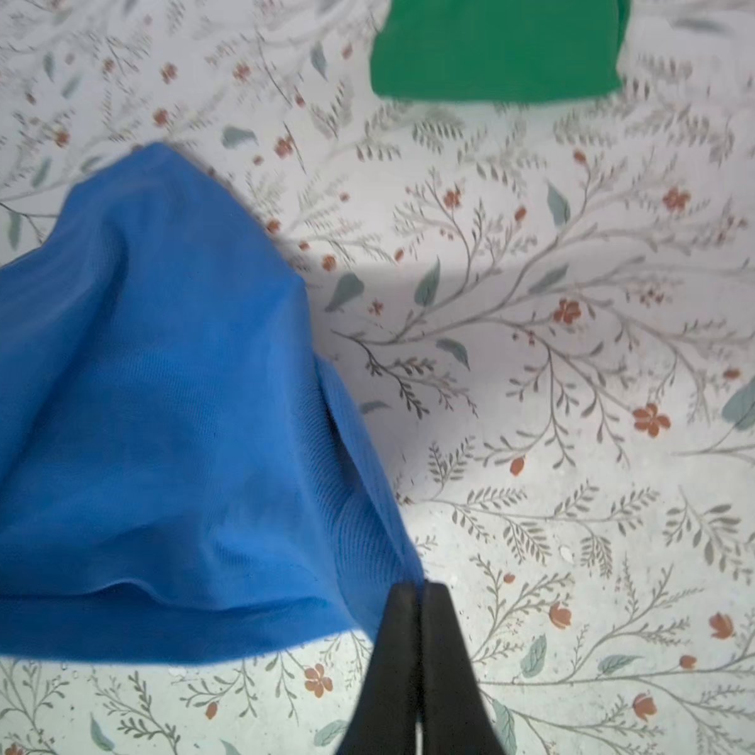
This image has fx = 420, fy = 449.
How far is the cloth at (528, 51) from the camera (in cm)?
26.0
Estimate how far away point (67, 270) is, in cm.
31.2
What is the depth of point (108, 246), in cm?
30.7
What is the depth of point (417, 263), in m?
0.289
